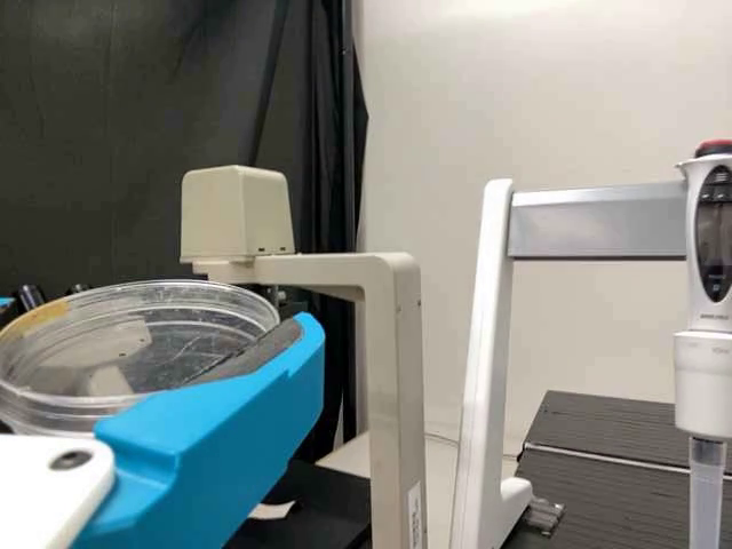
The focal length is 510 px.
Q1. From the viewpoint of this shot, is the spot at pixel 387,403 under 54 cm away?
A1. Yes

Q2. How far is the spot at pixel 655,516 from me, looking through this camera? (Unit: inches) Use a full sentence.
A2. The range from the camera to the spot at pixel 655,516 is 17.4 in.

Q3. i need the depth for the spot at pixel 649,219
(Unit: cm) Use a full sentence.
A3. From the lens, the spot at pixel 649,219 is about 34.2 cm away.

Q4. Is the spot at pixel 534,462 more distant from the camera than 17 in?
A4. Yes

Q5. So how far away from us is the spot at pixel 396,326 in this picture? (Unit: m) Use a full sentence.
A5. From the lens, the spot at pixel 396,326 is about 0.322 m away.

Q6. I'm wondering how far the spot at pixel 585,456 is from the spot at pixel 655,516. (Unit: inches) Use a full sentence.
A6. The distance from the spot at pixel 655,516 to the spot at pixel 585,456 is 5.0 in.

